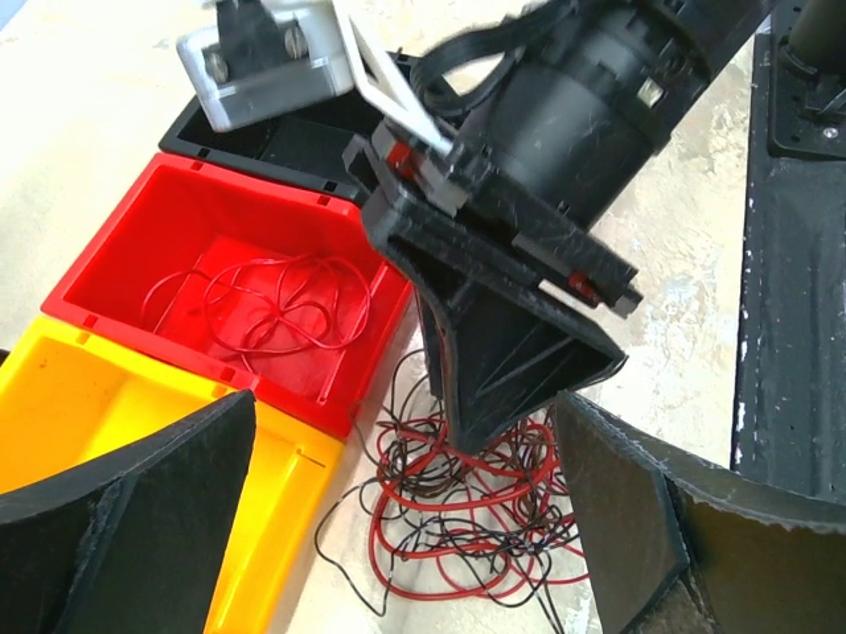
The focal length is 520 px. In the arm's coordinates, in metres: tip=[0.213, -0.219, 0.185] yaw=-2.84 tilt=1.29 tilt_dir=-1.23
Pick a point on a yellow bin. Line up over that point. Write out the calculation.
Yellow bin: pixel (81, 395)
Going straight down, the gripper lands at: (447, 487)
Gap right in the picture ~ -0.222 m
Gap up in the picture ~ 0.052 m
Picture right, in the arm's axes = (cos(yaw), sin(yaw)) = (cos(-2.84), sin(-2.84)) = (-0.955, -0.297)
Picture up, in the arm's axes = (-sin(yaw), cos(yaw)) = (0.297, -0.955)
Move = gap right * picture right + gap up * picture up = -0.222 * (-0.955, -0.297) + 0.052 * (0.297, -0.955) = (0.227, 0.016) m
Target = tip + move = (0.213, -0.219) + (0.227, 0.016) = (0.440, -0.203) m
Length of the move = sqrt(0.227**2 + 0.016**2) = 0.228 m
Lined up already (within 0.02 m)? 0.228 >= 0.02, so no
